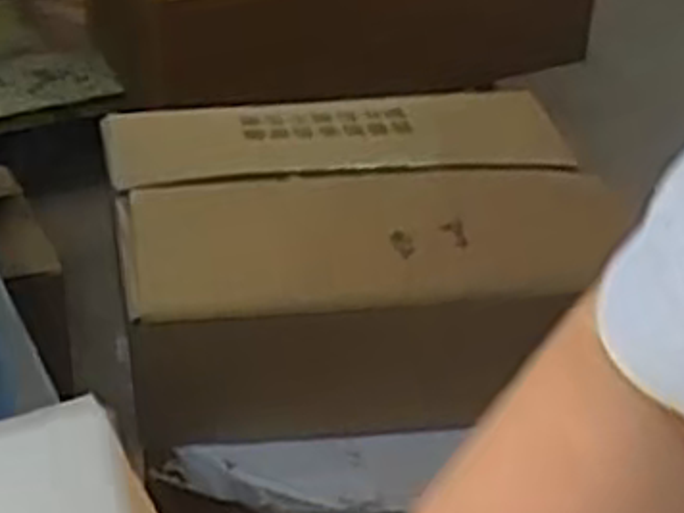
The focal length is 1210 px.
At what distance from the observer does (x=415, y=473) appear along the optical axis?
37.63 inches

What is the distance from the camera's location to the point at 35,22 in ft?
7.719

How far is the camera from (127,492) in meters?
0.502

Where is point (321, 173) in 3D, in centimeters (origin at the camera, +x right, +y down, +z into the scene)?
(-1.8, -6.7, 99.0)

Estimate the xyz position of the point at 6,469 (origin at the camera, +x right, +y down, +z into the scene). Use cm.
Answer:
(-14.3, 9.2, 50.7)

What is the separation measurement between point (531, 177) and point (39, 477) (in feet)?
1.947

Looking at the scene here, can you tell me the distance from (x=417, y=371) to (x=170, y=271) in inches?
9.51

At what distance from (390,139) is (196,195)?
0.176 m

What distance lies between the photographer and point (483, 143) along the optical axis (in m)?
1.029

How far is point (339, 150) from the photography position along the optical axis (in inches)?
40.05

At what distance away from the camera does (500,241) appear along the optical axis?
94.7 centimetres

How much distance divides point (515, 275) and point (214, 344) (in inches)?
9.21

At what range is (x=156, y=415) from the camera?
98.3 centimetres

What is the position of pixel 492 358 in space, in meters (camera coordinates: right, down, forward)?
(0.118, 0.082, 1.043)

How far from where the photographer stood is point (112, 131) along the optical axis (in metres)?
1.019

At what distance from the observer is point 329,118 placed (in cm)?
106.7

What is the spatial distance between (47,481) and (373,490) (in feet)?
1.531
